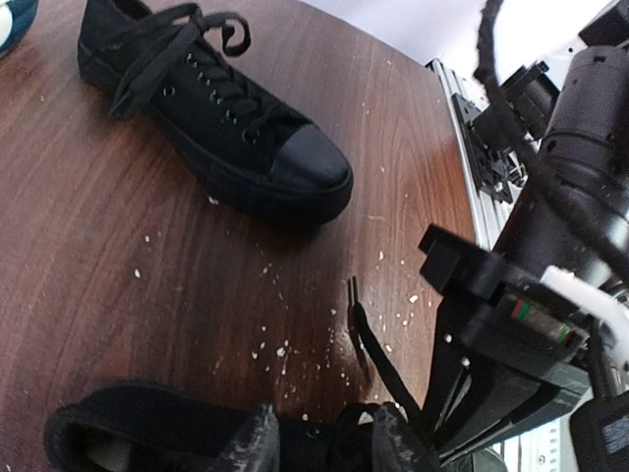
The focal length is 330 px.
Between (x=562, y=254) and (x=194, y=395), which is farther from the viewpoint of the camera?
(x=194, y=395)

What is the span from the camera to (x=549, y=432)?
0.814ft

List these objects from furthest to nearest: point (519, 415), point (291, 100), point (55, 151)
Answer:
point (291, 100), point (55, 151), point (519, 415)

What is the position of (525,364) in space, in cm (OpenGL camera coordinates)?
(6.5, -3.8, -8.9)

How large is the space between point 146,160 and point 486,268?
20.2cm

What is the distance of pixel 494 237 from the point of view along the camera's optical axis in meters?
0.34

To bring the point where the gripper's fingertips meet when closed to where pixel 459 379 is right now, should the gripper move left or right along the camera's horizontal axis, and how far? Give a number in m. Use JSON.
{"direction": "right", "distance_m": 0.058}

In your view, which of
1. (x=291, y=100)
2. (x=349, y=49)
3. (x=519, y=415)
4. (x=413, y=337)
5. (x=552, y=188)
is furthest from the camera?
(x=349, y=49)

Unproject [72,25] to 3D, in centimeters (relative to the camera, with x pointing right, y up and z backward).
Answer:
(-23.8, 20.9, -20.2)

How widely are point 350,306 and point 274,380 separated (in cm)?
7.1

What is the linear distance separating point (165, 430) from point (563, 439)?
1.269 feet

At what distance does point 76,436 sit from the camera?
0.07 metres

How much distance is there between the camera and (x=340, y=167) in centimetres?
20.6

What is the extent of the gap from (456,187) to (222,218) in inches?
10.19

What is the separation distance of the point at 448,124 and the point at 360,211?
0.25 meters

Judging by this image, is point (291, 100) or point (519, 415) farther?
point (291, 100)

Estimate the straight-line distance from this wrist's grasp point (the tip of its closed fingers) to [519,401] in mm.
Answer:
68

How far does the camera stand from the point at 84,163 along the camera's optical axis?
0.551 feet

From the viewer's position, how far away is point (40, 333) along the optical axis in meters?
0.12

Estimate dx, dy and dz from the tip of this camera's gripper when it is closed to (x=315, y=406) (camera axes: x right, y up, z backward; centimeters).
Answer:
(-0.5, -3.9, -8.1)

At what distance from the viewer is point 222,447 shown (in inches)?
3.77

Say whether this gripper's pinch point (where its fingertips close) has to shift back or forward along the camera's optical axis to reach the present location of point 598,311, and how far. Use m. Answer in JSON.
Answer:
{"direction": "back", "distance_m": 0.025}

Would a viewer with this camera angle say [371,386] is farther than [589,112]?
Yes

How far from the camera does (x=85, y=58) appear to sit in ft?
0.55

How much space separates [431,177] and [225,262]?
23.4 cm

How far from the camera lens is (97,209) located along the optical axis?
0.533ft

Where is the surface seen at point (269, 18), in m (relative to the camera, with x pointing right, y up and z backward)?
(-0.065, 0.277, -0.335)
